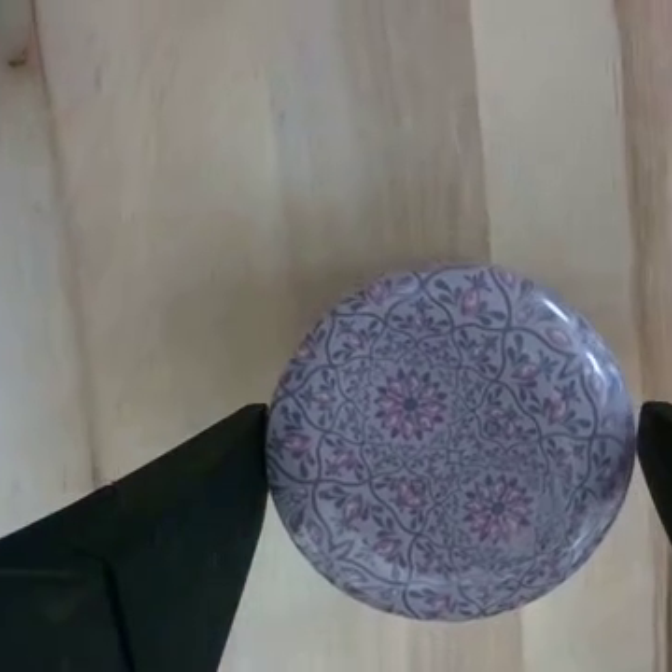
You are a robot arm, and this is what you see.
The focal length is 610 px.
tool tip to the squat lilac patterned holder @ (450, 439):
0.5 inches
